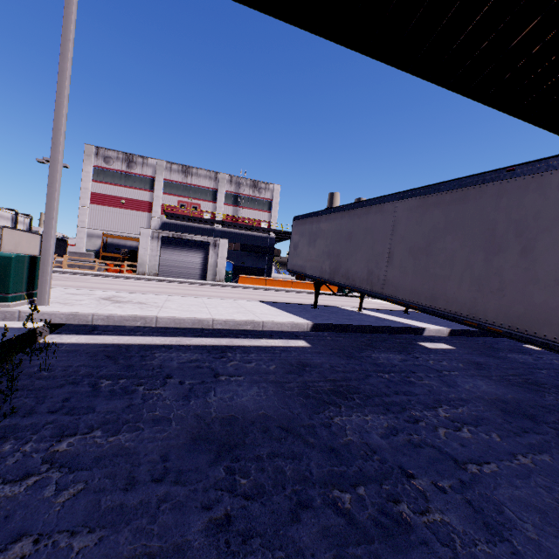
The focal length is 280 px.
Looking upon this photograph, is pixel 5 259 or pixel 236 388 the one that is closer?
pixel 236 388

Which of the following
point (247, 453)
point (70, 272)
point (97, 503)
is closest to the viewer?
point (97, 503)

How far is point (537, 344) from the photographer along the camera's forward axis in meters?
4.14

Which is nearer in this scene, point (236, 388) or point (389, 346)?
point (236, 388)

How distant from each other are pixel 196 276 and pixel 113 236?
11.8m

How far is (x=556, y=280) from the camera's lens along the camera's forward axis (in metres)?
4.02

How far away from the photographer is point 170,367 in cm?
488

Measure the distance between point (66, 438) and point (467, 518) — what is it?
3.92 metres

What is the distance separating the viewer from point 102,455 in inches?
107

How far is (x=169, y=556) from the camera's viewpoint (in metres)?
1.89

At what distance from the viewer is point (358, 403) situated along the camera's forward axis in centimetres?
439

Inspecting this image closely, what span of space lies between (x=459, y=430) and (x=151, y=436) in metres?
4.07

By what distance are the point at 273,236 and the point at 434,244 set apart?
36.3 metres

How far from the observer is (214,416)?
3.58 metres

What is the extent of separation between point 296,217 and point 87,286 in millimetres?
11113

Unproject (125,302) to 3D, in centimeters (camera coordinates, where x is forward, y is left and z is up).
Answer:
(793, 438, -66)

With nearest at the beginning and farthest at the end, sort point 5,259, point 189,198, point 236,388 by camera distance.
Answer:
point 236,388 < point 5,259 < point 189,198

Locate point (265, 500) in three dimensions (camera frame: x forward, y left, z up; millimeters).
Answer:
(2418, 125, -1915)

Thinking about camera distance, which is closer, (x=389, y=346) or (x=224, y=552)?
(x=224, y=552)

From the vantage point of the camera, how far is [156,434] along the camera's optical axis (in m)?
3.10

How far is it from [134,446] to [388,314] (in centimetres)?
1102

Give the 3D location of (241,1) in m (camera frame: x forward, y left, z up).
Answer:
(4.28, 0.58, 4.26)

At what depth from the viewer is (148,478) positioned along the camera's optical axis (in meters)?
2.51
